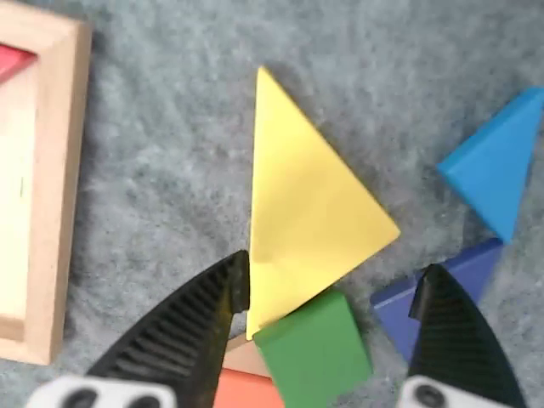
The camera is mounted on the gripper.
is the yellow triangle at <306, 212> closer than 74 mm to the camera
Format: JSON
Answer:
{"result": false}
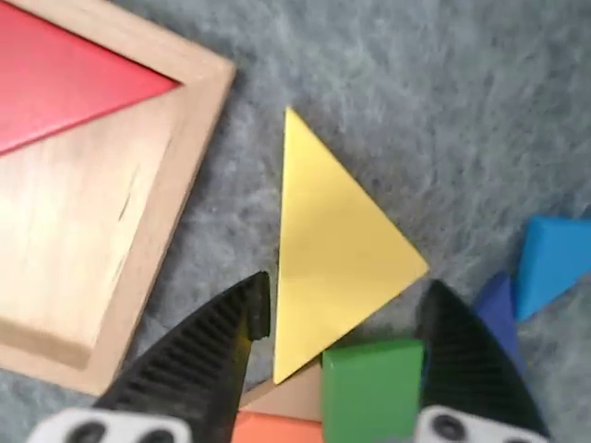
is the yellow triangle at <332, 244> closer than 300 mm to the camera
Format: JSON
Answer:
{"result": true}
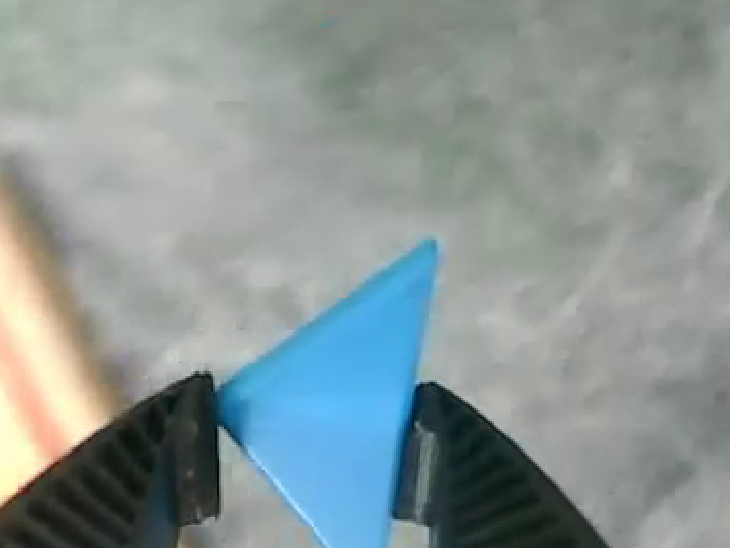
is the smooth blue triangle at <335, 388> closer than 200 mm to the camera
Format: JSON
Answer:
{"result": true}
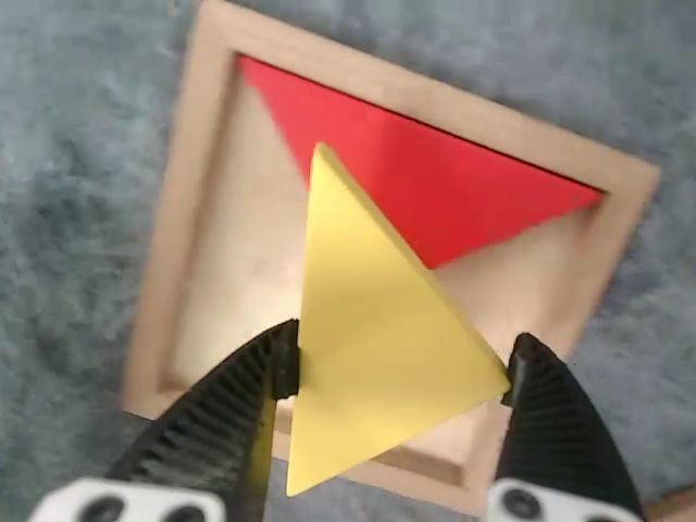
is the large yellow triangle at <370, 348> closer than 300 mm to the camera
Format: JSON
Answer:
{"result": true}
